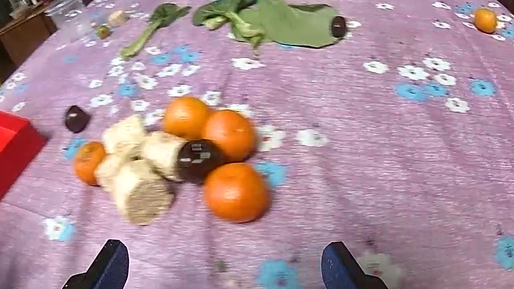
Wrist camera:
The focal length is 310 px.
Q: Please compute the straight-line distance between the dark round fruit near (199, 158) and the small orange near (235, 190). Answer in a sentence.
A: I get 30 mm.
Q: Planning a pinch grasp on the small orange near (235, 190): how wide is it? Tell me briefly.
A: roughly 34 mm
Q: Find the distance between the dark round fruit near (199, 158) and the camera. Answer in a sentence.
A: Its depth is about 174 mm.
Q: Teleop here, how wide is the dark round fruit near (199, 158) so I can set the jaws? Answer in a sentence.
A: It's about 29 mm across.
